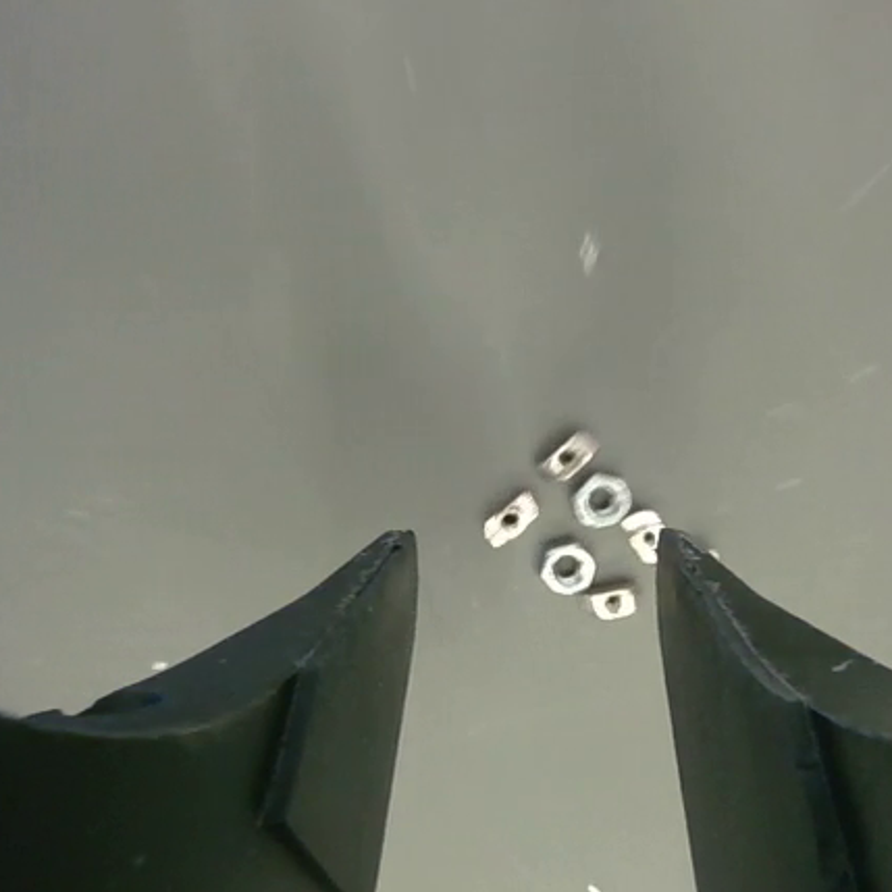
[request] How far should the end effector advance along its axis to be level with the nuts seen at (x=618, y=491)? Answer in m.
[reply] 0.044m forward.
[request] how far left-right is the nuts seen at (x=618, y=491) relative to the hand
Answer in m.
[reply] About 0.022m to the right.
